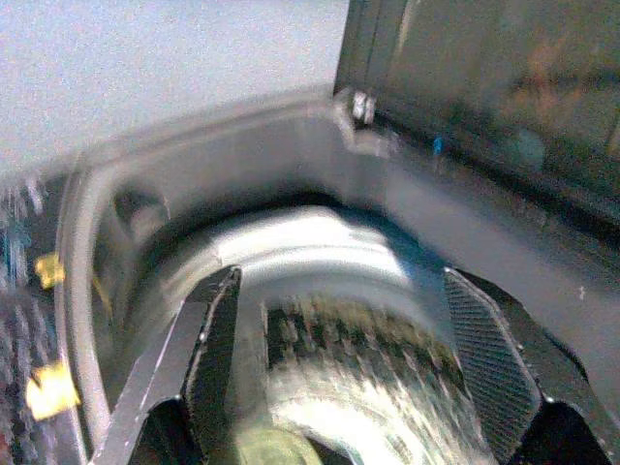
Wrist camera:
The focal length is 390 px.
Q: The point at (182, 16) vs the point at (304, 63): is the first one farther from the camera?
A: No.
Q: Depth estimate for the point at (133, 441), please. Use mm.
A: 62mm.
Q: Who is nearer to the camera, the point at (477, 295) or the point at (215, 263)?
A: The point at (477, 295).
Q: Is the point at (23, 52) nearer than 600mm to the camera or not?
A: Yes.
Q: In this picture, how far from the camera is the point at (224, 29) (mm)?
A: 468mm.
